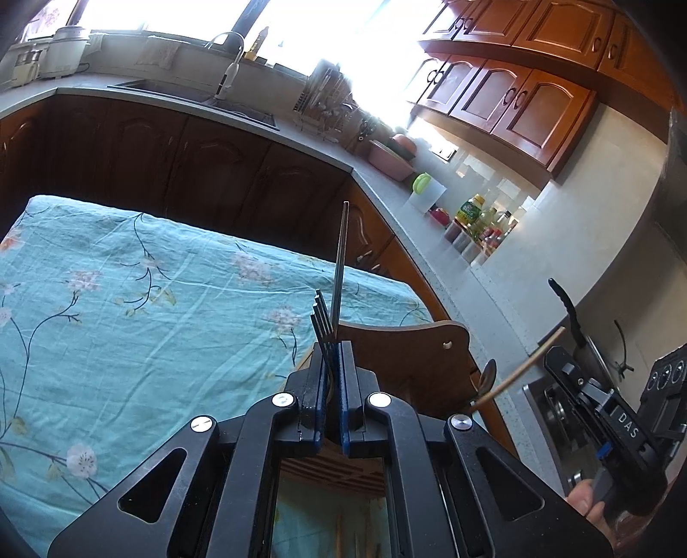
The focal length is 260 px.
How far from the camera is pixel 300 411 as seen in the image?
0.077m

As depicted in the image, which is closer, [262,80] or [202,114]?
[202,114]

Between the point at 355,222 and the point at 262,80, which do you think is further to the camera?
the point at 262,80

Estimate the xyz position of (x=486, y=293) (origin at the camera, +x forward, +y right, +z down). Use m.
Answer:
(0.765, 0.511, 0.037)

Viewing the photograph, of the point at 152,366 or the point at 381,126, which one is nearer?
the point at 152,366

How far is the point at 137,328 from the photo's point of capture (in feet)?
0.706

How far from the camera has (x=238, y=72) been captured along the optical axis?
39.77 inches

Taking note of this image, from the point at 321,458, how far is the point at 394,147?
1589 mm

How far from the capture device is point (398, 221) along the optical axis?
76.9 cm

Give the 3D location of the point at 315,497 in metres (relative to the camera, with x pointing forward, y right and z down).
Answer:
(0.187, -0.014, 0.201)

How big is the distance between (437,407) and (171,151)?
1121 mm

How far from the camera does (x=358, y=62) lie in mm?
1266

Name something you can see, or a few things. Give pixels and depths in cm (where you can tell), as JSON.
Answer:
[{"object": "metal fork", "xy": [322, 315]}, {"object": "blue floral tablecloth", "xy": [128, 292], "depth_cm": 23.4}, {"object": "wooden stick", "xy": [515, 378], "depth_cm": 16.0}, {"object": "wooden utensil holder", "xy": [403, 356], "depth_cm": 16.5}, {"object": "thin metal chopstick", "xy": [339, 262]}]

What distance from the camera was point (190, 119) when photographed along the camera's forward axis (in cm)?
74.3

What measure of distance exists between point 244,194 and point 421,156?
1.146 meters

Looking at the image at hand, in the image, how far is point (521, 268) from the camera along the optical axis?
2.252ft

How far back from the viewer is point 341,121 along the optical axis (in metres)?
1.236

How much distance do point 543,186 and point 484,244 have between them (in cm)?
36.8
